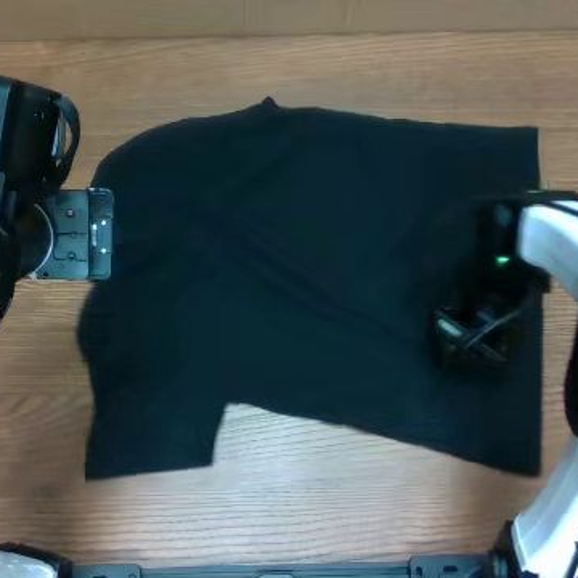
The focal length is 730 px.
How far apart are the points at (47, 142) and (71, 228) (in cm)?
10.6
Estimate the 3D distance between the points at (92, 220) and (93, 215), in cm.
0.7
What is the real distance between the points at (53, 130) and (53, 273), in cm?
12.8
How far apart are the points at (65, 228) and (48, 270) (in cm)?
3.2
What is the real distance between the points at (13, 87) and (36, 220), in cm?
10.2
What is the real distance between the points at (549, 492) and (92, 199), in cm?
45.5
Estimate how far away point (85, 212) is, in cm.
52.2
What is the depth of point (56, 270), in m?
0.527
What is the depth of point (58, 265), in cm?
52.6
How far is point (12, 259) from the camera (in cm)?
39.0
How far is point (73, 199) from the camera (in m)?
0.520
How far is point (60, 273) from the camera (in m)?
0.527
